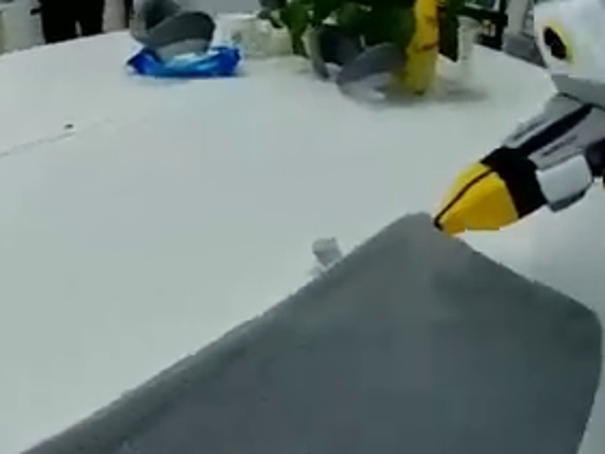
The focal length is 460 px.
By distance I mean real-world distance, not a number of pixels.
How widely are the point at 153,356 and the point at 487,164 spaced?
227mm

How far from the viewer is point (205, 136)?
1.527 feet

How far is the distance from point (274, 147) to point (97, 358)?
0.300m

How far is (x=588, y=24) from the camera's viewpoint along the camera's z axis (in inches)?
7.83

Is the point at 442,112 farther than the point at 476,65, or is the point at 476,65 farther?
the point at 476,65

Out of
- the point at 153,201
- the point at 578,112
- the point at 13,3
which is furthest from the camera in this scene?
the point at 13,3

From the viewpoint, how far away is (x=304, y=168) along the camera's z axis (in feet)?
1.400

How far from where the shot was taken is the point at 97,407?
0.609 ft

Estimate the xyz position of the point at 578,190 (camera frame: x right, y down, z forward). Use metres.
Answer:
(0.156, -0.023, 0.222)

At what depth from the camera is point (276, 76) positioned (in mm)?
707

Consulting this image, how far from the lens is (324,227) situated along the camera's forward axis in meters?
0.345

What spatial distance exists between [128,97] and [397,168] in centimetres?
35.9

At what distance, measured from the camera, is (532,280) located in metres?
0.322

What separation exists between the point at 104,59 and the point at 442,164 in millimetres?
630

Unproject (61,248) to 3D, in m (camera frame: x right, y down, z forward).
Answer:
(-0.164, 0.013, 0.280)

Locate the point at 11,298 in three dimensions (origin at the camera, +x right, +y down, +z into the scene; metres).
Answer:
(-0.175, 0.041, 0.233)

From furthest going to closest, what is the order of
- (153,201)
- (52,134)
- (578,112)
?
1. (52,134)
2. (153,201)
3. (578,112)

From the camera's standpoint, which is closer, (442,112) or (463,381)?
(463,381)

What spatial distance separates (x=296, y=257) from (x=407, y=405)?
0.131 metres

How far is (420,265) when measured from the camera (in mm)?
315

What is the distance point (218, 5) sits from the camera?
2.964m

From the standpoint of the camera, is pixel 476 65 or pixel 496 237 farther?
pixel 476 65

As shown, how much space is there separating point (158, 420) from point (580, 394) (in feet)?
0.800
